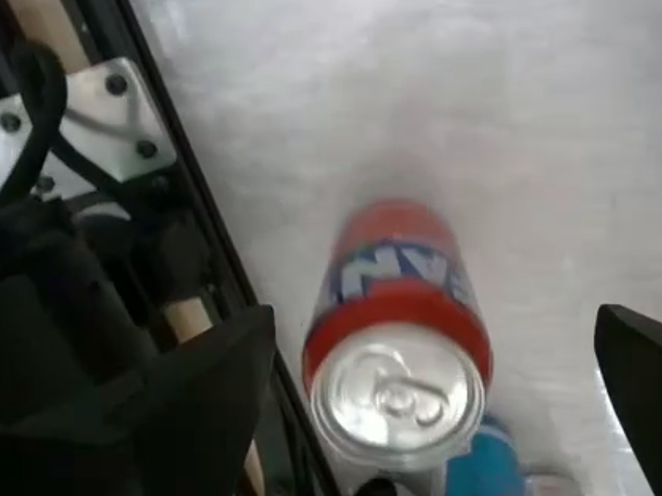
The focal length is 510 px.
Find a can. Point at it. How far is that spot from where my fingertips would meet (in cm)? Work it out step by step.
Where the fingertips would meet: pixel (430, 326), depth ~ 11.0 cm
Can: pixel (398, 349), depth ~ 15.2 cm
Forward = object depth - fingertip depth = 15.2 - 11.0 = 4.2 cm
Right of the fingertips ~ -0.6 cm
Down from the fingertips ~ 1.4 cm
Distance = sqrt(forward**2 + right**2 + down**2) = sqrt(4.2**2 + (-0.6)**2 + 1.4**2) = 4.5 cm
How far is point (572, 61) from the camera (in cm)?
23.8
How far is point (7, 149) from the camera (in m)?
0.234
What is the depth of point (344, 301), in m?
0.164
